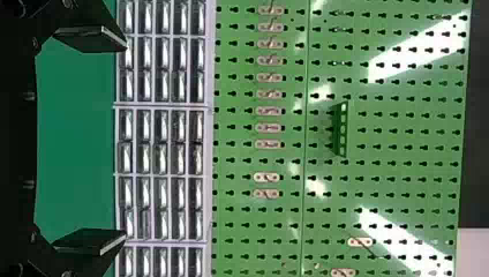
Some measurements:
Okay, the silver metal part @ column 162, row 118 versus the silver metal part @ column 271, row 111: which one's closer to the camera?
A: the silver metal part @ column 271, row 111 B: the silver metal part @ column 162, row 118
B
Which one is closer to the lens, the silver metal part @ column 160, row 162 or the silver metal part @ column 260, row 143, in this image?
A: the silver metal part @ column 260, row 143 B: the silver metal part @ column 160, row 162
B
